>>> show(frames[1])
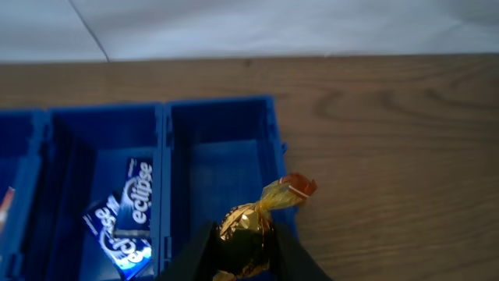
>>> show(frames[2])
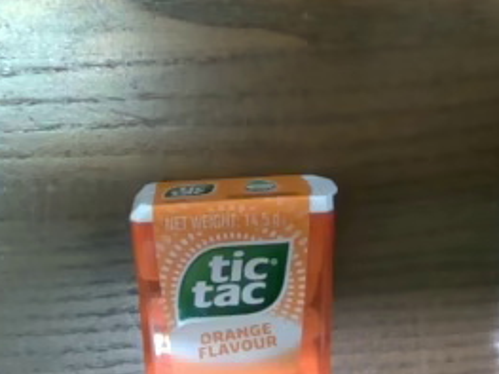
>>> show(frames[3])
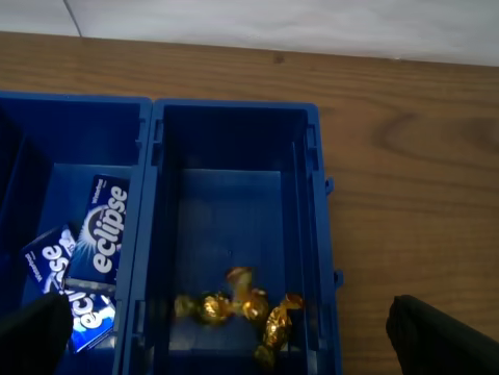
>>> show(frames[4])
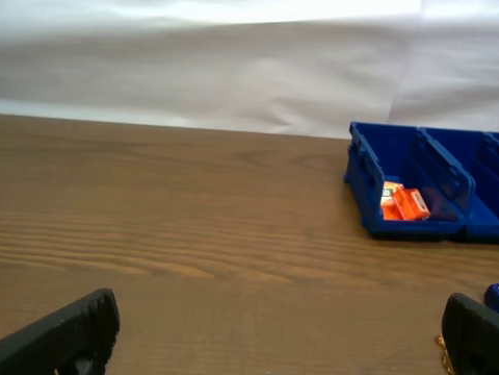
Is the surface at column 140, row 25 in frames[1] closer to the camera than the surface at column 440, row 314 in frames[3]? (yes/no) No
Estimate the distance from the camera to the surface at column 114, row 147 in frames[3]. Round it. 24 centimeters
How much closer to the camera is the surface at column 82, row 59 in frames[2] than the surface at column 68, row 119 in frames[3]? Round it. 9 centimeters
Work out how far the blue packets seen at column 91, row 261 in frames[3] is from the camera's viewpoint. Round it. 20 centimeters
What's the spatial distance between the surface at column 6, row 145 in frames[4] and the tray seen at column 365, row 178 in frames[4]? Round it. 53 centimeters
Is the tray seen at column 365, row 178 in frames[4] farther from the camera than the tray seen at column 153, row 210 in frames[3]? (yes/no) Yes
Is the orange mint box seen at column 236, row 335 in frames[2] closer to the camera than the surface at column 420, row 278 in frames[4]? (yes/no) Yes
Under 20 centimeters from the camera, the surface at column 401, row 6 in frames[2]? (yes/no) Yes
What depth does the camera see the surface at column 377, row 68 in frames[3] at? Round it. 34 centimeters
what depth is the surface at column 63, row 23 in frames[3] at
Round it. 30 centimeters
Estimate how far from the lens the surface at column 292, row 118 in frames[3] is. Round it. 22 centimeters
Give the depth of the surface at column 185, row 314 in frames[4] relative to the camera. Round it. 29 centimeters
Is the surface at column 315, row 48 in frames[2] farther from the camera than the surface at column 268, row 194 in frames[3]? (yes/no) No
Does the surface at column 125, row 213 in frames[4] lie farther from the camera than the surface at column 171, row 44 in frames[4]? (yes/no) No
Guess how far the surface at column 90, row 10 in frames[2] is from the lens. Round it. 12 centimeters
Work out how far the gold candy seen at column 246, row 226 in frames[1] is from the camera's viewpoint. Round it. 8 centimeters
